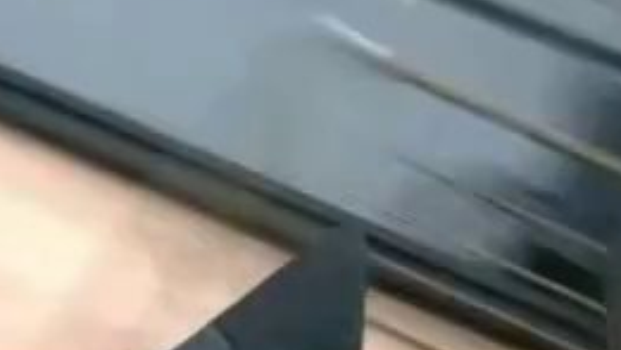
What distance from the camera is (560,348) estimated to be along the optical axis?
313mm

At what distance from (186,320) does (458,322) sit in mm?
110

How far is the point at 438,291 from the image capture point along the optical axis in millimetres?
319

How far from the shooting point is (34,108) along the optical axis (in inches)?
13.73

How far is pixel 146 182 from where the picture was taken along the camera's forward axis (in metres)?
0.351

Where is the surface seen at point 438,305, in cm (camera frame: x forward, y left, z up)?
(32.7, -5.5, -5.5)

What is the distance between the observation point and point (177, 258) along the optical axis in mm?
333

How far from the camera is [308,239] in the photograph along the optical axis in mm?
331

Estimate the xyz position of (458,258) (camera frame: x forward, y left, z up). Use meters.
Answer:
(0.323, -0.063, -0.035)

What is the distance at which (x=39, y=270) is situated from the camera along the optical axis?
0.325 m

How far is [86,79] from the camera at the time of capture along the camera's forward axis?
1.051m

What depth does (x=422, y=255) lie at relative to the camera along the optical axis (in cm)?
32.3

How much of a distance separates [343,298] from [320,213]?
245mm

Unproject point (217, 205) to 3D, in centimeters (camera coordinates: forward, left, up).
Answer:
(34.2, 3.8, -1.3)
